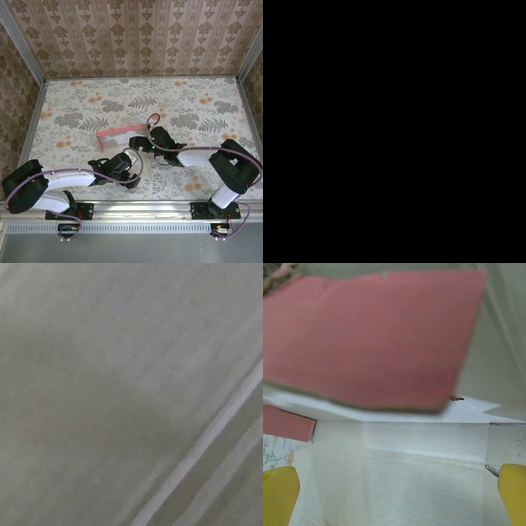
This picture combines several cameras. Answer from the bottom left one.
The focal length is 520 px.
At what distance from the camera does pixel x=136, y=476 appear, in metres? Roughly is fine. Looks like 0.11 metres.
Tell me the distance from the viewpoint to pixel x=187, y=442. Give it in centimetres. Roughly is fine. Maybe 11 centimetres.
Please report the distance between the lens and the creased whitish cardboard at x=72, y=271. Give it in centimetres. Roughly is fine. It's about 10 centimetres away.
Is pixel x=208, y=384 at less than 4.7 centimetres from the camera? no
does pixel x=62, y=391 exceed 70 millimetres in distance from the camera yes
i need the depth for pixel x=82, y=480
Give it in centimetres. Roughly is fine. 11 centimetres or so.
